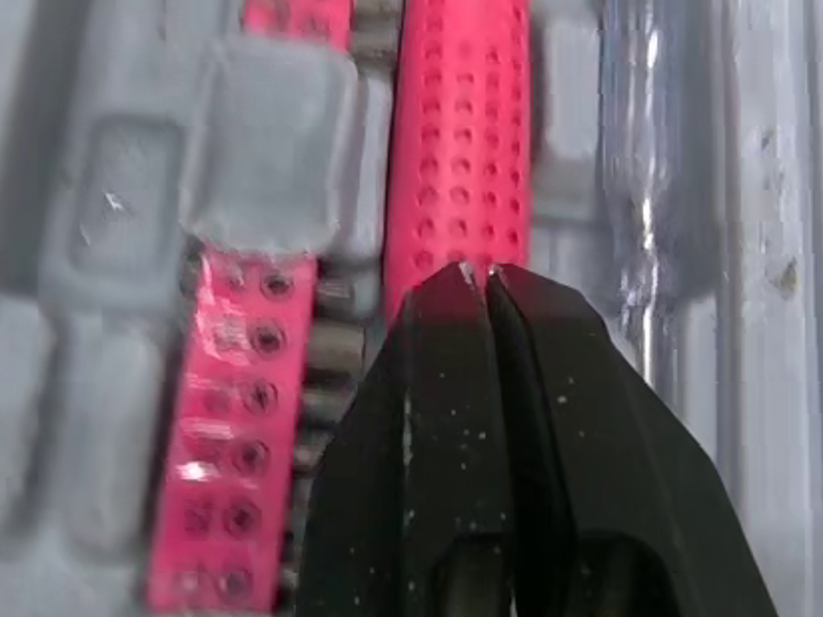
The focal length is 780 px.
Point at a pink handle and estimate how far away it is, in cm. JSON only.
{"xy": [468, 44], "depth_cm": 11.9}
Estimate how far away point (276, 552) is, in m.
0.099
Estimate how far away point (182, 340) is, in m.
0.106
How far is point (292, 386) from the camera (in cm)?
10.4
